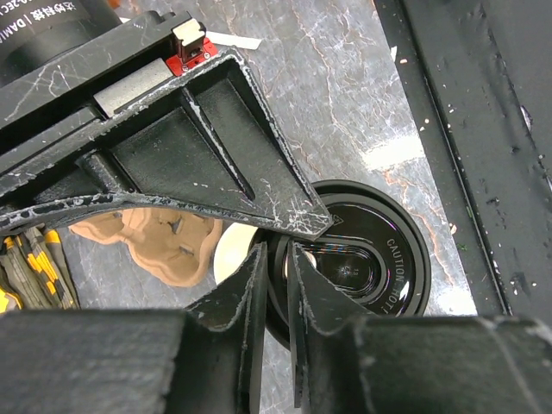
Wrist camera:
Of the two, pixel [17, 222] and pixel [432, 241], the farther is pixel [432, 241].
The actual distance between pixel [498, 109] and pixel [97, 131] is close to 33 centimeters.
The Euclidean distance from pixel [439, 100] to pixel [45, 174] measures 33 centimeters.
